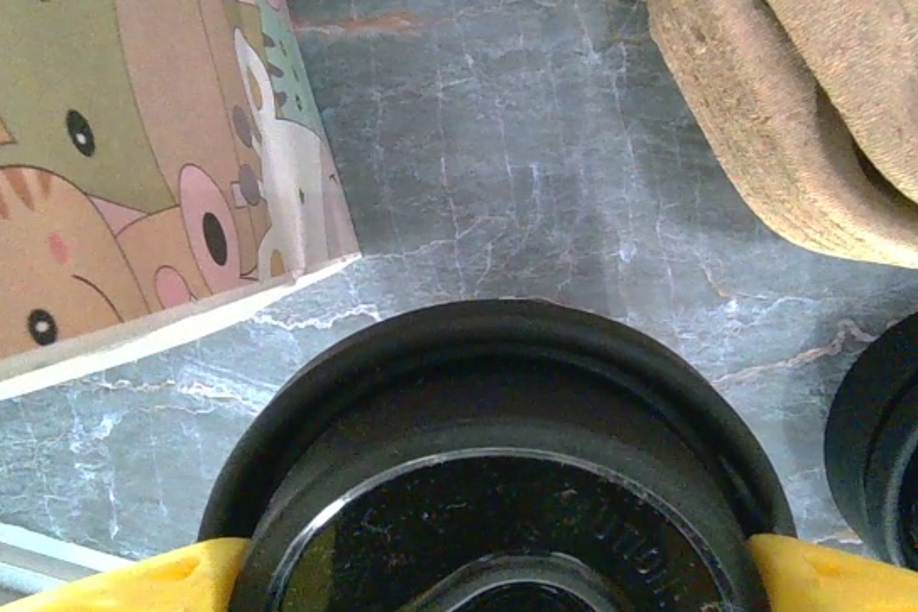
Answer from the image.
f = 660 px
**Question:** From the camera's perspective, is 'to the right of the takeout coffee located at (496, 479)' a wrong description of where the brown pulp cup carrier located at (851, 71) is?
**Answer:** no

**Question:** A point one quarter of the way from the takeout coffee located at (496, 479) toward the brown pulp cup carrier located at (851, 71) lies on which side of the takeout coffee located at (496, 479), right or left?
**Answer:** right

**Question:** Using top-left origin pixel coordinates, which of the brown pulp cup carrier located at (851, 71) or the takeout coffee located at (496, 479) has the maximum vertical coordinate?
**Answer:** the takeout coffee

